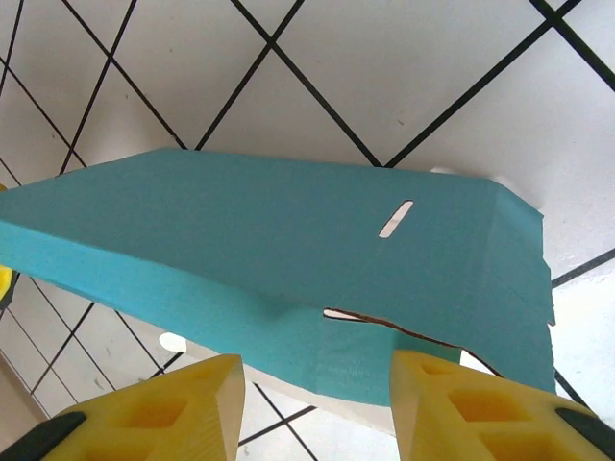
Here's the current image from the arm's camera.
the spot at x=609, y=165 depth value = 16.6 centimeters.
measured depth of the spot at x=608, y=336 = 18.6 centimeters.
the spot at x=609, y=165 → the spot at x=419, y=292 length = 13.0 centimeters.
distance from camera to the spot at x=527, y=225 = 16.3 centimeters.
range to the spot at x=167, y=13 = 24.7 centimeters.
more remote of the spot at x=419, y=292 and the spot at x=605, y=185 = The spot at x=605, y=185.
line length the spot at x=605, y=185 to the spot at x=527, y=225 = 4.3 centimeters.
